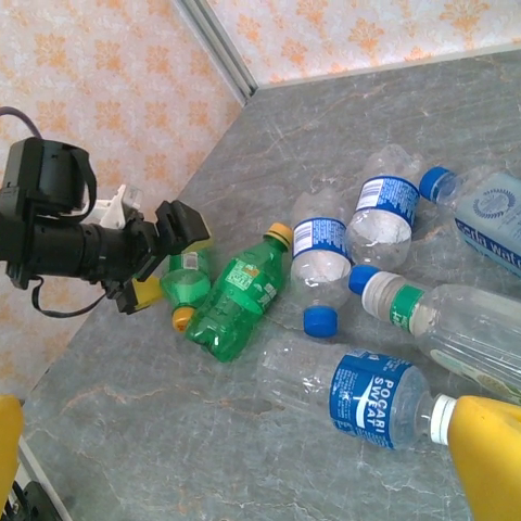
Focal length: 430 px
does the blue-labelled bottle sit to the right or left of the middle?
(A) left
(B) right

B

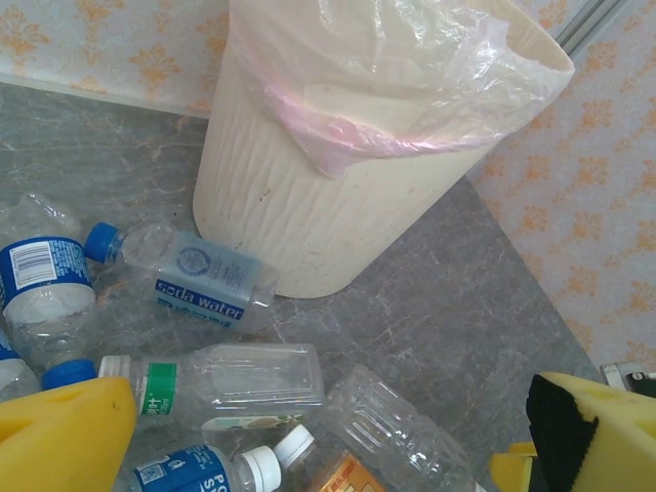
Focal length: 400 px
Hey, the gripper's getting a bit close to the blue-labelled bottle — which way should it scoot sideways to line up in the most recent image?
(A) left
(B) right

A

